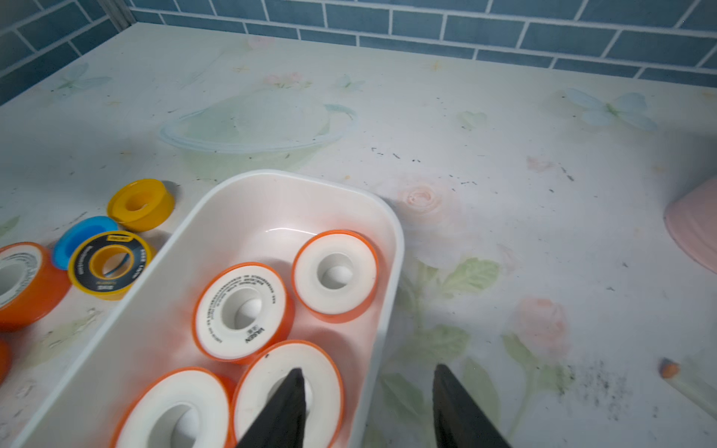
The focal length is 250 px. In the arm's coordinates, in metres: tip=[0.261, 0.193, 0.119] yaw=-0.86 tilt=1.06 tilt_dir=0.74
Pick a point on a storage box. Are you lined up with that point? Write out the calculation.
Storage box: at (249, 210)
Where the gripper would land, going straight down: (367, 386)
Offset right in the picture ~ -0.111 m
Offset up in the picture ~ 0.135 m
Picture right, in the arm's axes = (cos(yaw), sin(yaw)) = (cos(-0.86), sin(-0.86)) = (0.652, -0.758)
Picture up, in the arm's axes = (-sin(yaw), cos(yaw)) = (0.758, 0.652)
Move = offset right * picture right + offset up * picture up = -0.111 * (0.652, -0.758) + 0.135 * (0.758, 0.652) = (0.030, 0.172) m
Goal = tip + move = (0.261, 0.193) + (0.030, 0.172) = (0.291, 0.365) m
Distance to move = sqrt(0.030**2 + 0.172**2) = 0.175 m
Lined up (within 0.02 m)? 0.175 >= 0.02, so no
